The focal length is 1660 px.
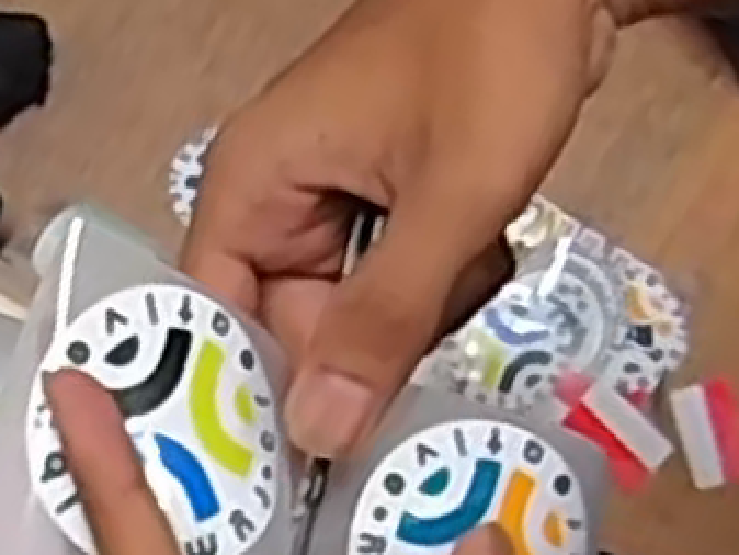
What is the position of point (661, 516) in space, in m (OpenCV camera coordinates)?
(0.131, 0.107, 0.742)

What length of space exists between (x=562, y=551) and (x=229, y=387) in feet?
0.277

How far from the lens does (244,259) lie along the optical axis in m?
0.365

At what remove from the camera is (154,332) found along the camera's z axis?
338mm

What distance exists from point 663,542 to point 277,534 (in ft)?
1.388

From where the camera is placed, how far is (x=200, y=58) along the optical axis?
0.780 meters

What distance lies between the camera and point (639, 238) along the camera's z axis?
767 mm

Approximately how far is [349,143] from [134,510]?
0.091 meters

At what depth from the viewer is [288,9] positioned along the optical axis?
79.4 cm

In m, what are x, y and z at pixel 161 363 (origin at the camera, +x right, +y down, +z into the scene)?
(-0.043, 0.018, 0.337)

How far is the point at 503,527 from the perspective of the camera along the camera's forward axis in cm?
35.8

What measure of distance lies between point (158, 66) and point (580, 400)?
24.9 centimetres

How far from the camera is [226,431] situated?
34.5 cm

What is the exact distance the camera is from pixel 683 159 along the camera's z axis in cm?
77.0

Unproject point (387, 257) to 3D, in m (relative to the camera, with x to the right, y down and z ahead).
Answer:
(0.004, -0.004, 0.339)

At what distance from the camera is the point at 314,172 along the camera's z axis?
35.7 centimetres
